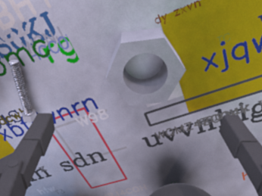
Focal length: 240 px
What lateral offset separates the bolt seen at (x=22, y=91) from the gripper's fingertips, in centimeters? Probably 7.5cm to the left.
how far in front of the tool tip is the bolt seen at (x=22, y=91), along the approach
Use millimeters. Roughly 13mm.
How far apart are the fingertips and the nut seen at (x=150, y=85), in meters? Around 0.025m to the nut seen at (x=150, y=85).
